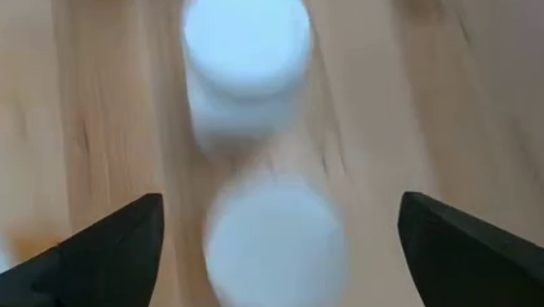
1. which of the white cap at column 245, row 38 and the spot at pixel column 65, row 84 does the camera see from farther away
The spot at pixel column 65, row 84
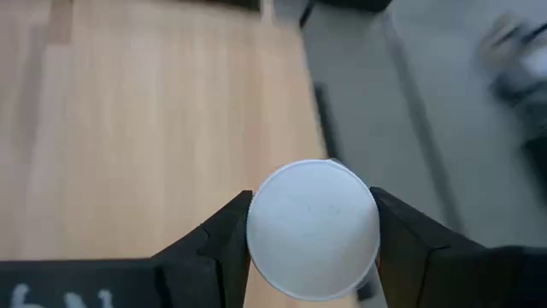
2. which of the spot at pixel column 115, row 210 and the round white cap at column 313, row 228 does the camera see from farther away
The spot at pixel column 115, row 210
